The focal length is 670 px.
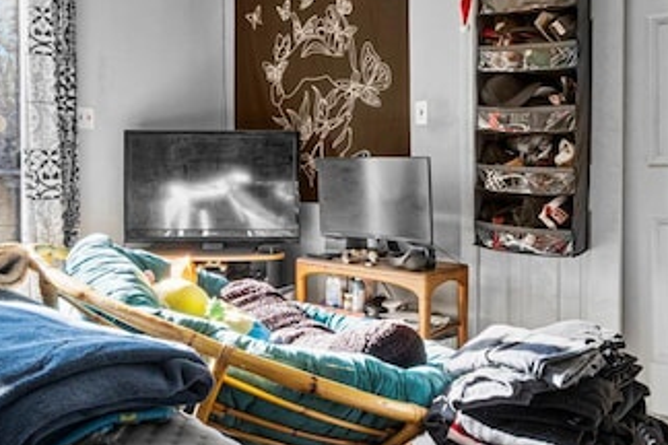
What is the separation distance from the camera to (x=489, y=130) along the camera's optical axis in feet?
9.29

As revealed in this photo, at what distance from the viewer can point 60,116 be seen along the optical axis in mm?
3380

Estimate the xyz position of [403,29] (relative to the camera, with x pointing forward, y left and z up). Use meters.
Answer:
(3.35, -0.35, 0.97)

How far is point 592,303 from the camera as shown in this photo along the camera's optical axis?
279 cm

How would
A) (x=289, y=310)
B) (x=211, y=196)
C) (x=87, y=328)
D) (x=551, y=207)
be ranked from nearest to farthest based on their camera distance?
(x=87, y=328) → (x=289, y=310) → (x=551, y=207) → (x=211, y=196)

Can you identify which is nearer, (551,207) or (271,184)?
(551,207)

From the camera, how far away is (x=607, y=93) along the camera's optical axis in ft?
8.94

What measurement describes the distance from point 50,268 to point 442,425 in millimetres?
937

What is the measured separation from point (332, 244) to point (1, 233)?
1.67m

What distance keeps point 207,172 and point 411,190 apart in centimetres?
118

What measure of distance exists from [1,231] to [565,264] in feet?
8.82

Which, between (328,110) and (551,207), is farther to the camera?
(328,110)

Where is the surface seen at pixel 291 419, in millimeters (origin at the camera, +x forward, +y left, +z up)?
(1337, 82, -387)

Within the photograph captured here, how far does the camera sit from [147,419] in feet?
2.53

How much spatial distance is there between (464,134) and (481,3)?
0.61 meters

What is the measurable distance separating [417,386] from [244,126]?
2.95 metres

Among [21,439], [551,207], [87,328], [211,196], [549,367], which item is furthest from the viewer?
[211,196]

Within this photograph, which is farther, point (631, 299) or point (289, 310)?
point (631, 299)

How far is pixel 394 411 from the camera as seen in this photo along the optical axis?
50.2 inches

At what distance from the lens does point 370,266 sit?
313 cm

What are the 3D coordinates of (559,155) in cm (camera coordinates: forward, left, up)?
(268, -91, 27)

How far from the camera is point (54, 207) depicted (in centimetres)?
335

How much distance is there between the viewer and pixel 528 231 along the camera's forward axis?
273 centimetres
